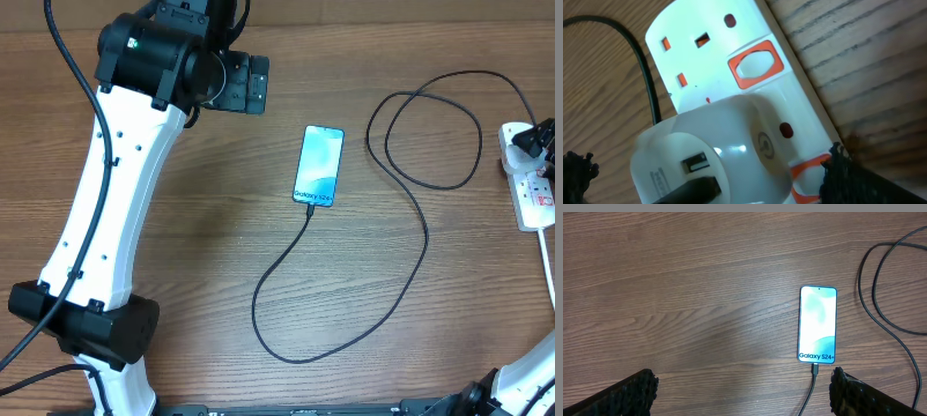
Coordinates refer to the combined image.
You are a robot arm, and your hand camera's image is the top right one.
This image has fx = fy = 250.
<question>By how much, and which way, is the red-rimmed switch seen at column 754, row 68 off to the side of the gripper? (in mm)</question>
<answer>21 millimeters right</answer>
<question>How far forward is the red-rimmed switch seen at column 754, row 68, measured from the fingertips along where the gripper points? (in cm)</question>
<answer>Around 3.2 centimeters</answer>
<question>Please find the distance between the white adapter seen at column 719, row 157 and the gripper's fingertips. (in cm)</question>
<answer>Around 1.4 centimeters</answer>
